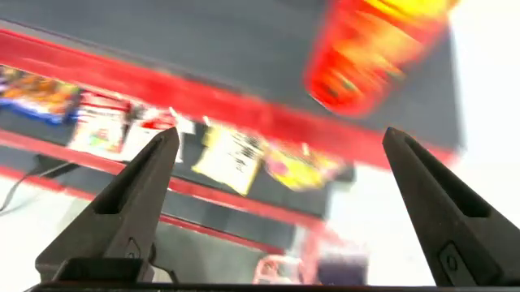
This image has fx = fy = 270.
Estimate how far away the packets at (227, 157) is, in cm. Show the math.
True span ≈ 13.3 cm
Endpoints: (205, 148), (256, 169)
Span in pixels = √((256 − 205)² + (169 − 148)²) = 55 px
Depth = focal length × true span / span in pixels = 270 × 13.3 / 55 = 65.3 cm
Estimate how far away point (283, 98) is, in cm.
24.9
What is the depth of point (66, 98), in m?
0.66
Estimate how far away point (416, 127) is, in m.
0.25
